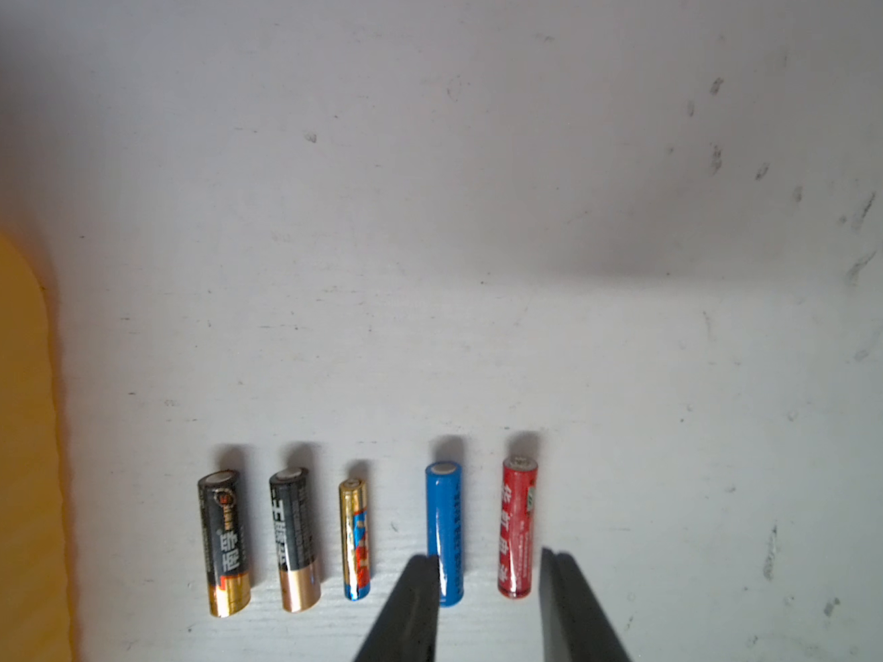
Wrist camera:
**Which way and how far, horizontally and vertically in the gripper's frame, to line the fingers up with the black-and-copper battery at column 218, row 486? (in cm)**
Left 10 centimeters; down 4 centimeters

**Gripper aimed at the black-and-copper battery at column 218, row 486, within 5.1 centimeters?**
No

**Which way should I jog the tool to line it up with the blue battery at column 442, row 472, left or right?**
Left

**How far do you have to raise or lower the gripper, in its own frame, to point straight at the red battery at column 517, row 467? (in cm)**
Down 3 centimeters

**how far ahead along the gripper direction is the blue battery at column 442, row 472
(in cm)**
6 centimeters

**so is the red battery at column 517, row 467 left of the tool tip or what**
No

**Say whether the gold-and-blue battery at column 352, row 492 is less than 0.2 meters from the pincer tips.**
Yes

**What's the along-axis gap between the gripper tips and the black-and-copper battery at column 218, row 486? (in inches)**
2 inches

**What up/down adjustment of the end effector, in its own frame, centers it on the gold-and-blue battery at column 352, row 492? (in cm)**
Down 4 centimeters

